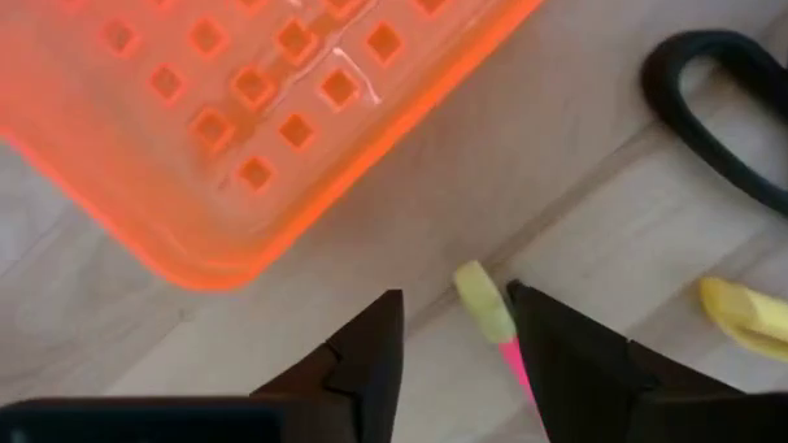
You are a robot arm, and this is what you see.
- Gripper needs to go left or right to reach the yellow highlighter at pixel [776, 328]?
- right
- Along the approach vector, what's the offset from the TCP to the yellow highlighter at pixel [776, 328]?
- roughly 12mm
